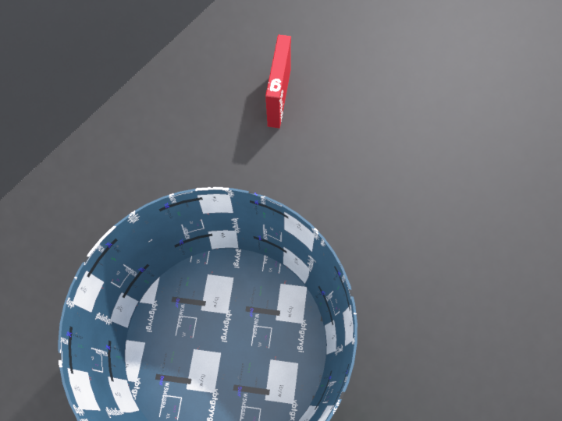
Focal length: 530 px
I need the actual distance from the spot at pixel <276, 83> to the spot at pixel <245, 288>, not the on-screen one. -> Roughly 19.5 centimeters
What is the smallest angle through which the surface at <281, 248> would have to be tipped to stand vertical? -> Roughly 8°
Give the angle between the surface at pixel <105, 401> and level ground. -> Roughly 84°
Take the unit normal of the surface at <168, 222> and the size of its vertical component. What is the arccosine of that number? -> Roughly 85°
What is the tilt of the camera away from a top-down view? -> Roughly 21°
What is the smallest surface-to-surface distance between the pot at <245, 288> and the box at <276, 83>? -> Roughly 12.6 centimeters
